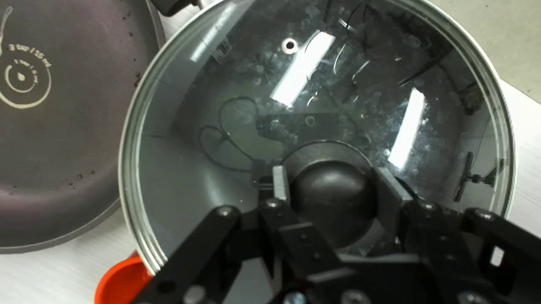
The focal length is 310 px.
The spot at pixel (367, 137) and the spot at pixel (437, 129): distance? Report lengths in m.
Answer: around 0.048 m
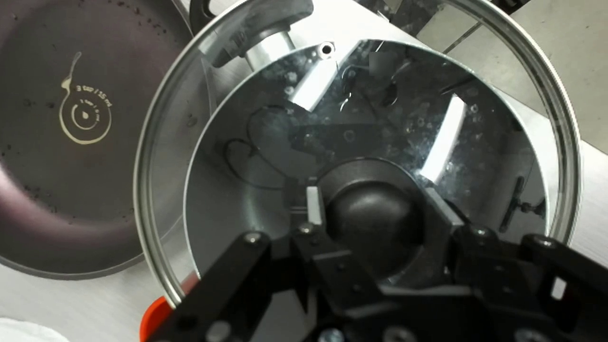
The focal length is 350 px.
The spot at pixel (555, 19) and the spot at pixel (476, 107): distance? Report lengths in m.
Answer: around 1.224 m
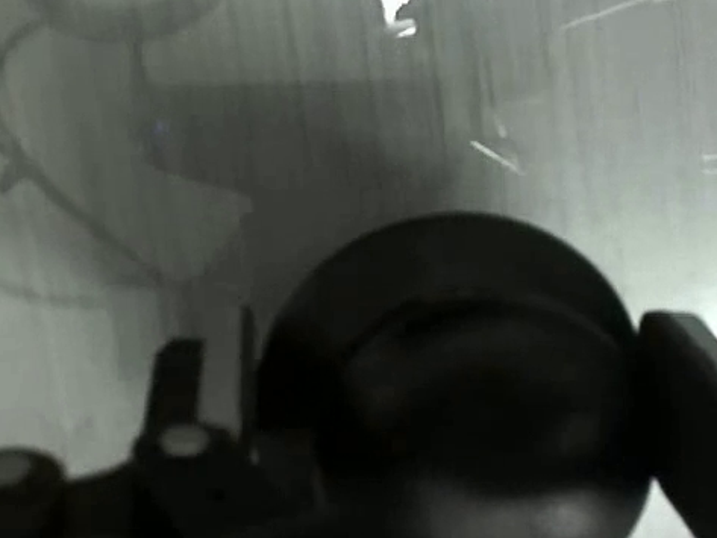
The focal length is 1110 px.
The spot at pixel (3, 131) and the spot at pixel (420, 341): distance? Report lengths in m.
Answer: around 0.081 m
